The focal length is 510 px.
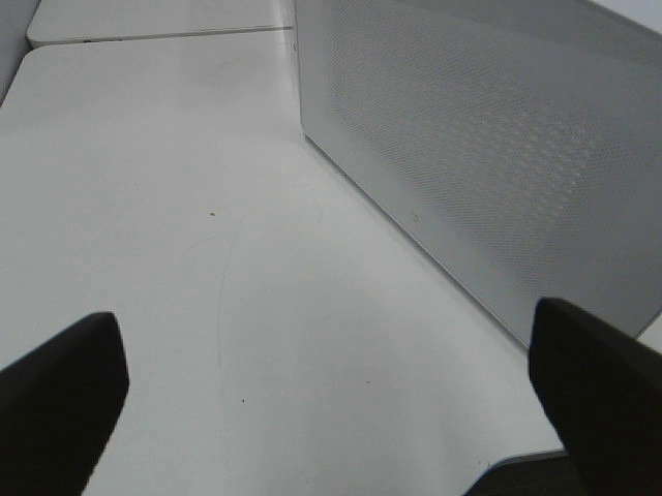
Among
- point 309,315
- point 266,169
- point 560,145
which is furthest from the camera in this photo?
point 266,169

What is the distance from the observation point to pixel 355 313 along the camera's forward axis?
40.5 cm

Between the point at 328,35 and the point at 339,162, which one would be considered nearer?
the point at 328,35

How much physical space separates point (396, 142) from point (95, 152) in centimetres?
32.7

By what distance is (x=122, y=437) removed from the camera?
0.346 meters

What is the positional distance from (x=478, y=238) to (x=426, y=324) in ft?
0.267

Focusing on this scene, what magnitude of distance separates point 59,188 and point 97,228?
0.244 ft

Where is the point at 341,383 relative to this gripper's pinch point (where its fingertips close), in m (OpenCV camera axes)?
(0.009, 0.082, 0.247)

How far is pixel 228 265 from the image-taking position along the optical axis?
439 millimetres

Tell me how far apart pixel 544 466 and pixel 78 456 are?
1.061ft

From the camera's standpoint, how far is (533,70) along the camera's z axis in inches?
10.48

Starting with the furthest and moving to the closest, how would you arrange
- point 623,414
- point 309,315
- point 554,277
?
1. point 309,315
2. point 554,277
3. point 623,414

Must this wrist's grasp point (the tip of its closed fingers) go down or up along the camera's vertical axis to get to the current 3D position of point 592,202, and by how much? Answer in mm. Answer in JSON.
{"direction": "up", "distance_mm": 44}

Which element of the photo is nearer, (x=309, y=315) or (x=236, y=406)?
(x=236, y=406)

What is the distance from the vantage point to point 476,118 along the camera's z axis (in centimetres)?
31.6

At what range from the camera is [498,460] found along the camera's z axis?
33.4 cm

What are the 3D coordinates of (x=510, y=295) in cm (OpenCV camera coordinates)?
(13.0, 5.0, 36.7)

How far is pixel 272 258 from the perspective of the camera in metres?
0.442

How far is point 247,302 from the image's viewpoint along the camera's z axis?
0.414 meters

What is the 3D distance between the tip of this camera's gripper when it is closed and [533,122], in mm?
214

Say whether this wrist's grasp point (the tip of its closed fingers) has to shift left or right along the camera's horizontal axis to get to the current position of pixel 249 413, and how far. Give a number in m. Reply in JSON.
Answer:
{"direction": "left", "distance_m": 0.055}

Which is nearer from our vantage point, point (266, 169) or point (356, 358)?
point (356, 358)

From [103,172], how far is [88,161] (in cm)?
2.5

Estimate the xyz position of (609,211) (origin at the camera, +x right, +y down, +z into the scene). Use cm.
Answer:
(14.4, -0.7, 26.4)

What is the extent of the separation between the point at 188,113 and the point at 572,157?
43.2 centimetres

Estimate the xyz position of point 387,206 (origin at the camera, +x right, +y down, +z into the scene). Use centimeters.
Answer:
(5.3, -1.8, 46.3)

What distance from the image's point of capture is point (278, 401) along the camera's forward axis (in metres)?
0.360
